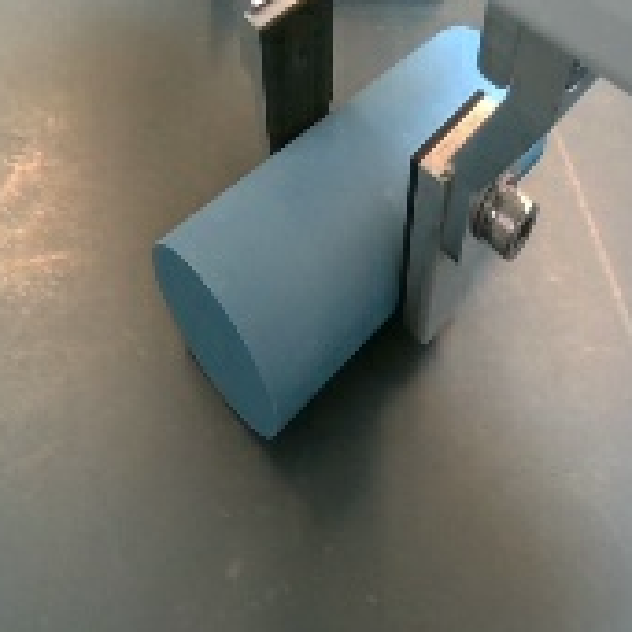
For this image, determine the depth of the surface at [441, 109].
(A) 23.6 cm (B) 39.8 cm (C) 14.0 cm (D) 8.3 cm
C
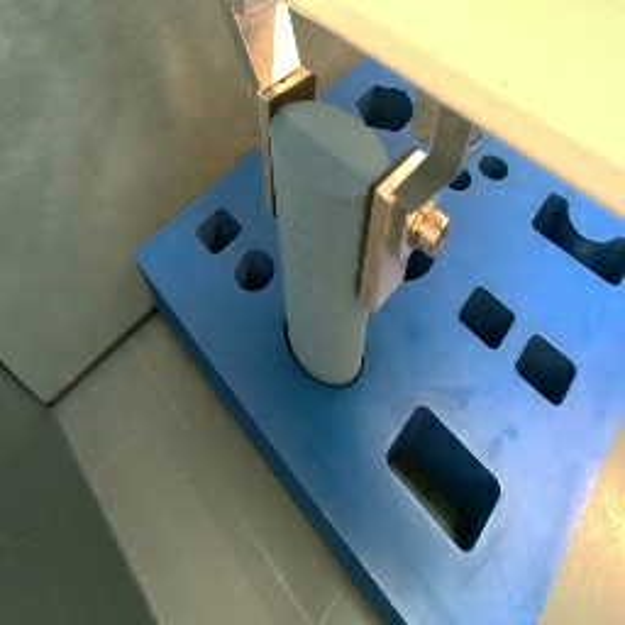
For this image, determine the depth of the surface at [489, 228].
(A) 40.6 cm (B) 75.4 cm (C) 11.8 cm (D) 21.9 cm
D
